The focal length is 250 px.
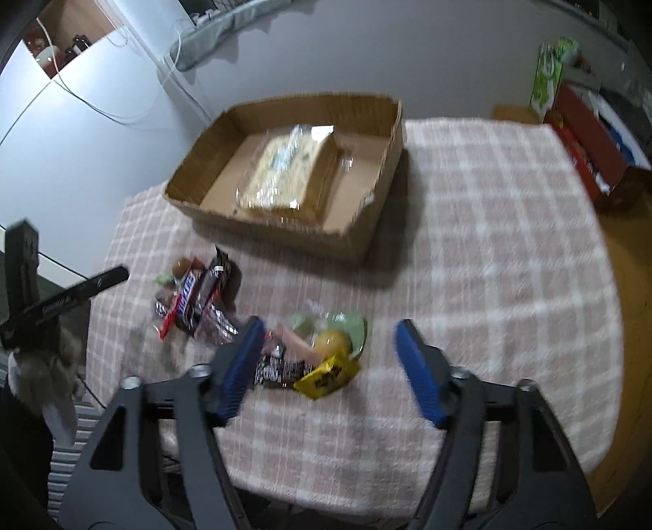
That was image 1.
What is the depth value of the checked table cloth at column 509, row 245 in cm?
18.1
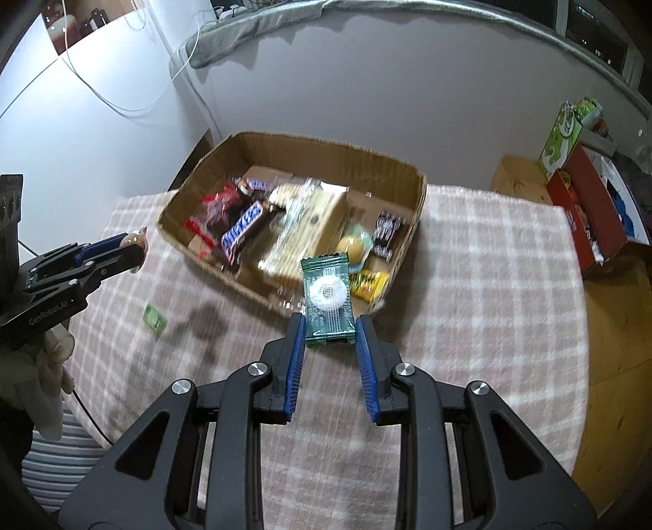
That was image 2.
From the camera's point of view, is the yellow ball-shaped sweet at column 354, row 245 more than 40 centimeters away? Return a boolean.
False
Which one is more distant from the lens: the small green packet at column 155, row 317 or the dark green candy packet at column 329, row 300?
small green packet
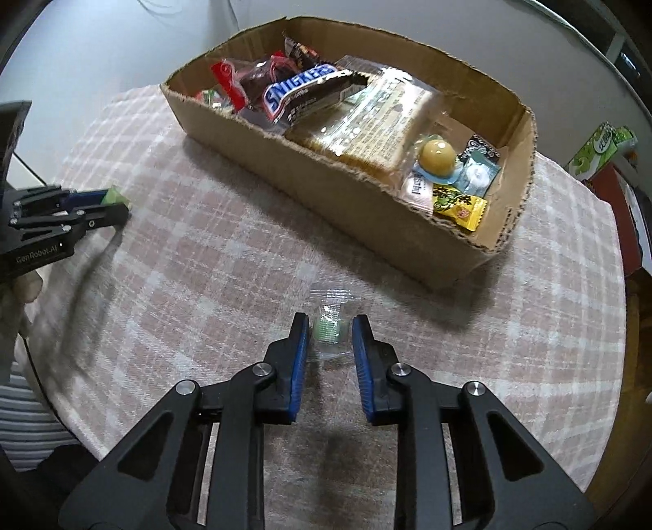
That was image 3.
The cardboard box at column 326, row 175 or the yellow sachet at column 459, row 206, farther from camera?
yellow sachet
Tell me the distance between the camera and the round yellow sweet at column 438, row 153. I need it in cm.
14.2
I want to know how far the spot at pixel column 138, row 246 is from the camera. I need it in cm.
15.2
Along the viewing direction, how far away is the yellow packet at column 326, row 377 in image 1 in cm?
17.0
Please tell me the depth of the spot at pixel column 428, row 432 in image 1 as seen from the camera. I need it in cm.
14.3
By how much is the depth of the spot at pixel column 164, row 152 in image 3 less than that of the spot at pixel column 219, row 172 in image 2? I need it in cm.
11.9
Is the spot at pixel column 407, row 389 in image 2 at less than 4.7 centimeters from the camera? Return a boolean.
False
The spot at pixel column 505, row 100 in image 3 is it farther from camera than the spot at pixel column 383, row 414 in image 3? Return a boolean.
True
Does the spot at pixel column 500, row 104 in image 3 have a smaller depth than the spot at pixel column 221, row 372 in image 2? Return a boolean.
True
